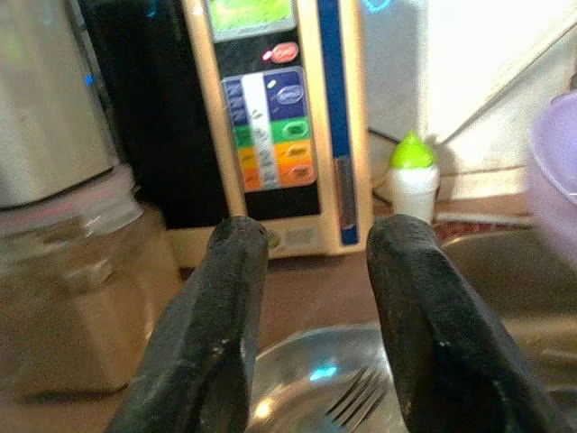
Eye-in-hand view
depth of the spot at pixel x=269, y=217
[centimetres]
34.3 centimetres
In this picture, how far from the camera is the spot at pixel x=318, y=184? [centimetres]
32.9 centimetres
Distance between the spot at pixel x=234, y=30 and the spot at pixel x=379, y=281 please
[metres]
0.266 metres
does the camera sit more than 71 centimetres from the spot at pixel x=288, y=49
nope
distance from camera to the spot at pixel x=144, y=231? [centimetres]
26.4 centimetres
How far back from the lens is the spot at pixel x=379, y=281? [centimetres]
8.6 centimetres
